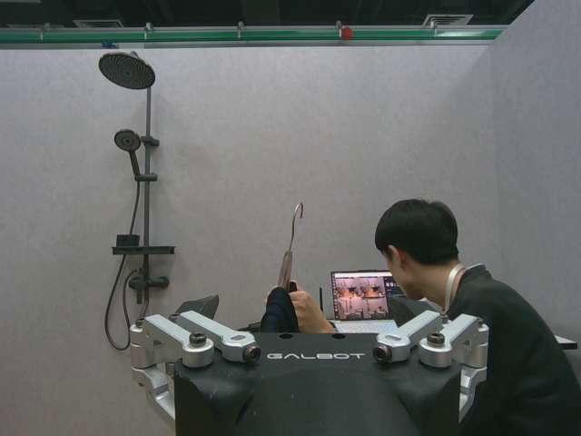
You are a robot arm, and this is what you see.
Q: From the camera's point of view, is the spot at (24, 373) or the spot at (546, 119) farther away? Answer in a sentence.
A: The spot at (24, 373) is further away.
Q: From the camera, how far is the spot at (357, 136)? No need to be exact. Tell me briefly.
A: Roughly 1.8 m.
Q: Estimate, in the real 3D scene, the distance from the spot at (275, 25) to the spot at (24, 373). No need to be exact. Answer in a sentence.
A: My estimate is 3.4 m.
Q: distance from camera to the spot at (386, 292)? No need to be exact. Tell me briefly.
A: About 1.6 m from the camera.
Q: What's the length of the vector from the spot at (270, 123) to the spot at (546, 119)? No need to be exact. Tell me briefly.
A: Somewhere around 1.2 m.
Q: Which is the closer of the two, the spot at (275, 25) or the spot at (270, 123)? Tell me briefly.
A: Going with the spot at (270, 123).
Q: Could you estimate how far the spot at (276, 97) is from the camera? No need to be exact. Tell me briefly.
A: About 1.8 m from the camera.
